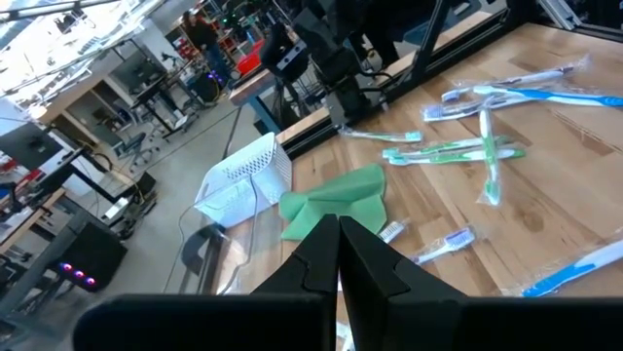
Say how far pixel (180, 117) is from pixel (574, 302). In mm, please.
around 6627 millimetres
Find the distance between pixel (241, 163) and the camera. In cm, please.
around 72.3 centimetres
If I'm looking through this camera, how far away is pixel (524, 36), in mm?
around 591 millimetres
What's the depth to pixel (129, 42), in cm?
around 514.4 centimetres
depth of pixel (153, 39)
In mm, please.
around 5242 millimetres
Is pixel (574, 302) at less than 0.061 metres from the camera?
yes
